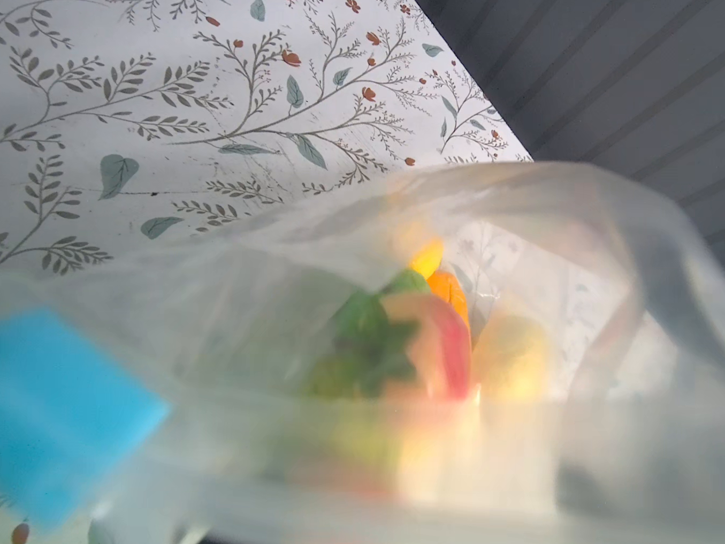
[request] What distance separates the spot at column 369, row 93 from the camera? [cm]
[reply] About 36.7 centimeters from the camera.
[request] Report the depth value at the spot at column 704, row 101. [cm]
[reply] Roughly 33.7 centimeters from the viewpoint.
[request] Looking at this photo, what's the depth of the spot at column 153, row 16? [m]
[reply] Roughly 0.306 meters from the viewpoint.
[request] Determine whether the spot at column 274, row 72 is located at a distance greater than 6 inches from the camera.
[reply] Yes
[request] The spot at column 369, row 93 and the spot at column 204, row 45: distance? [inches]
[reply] Approximately 5.6 inches.
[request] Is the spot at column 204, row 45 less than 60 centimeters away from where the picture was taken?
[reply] Yes
